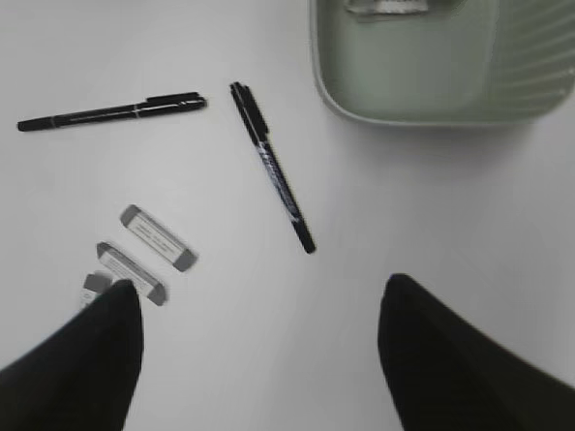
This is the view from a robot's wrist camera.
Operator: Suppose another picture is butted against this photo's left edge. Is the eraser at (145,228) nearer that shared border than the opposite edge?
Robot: yes
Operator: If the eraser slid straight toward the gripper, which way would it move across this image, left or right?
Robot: right
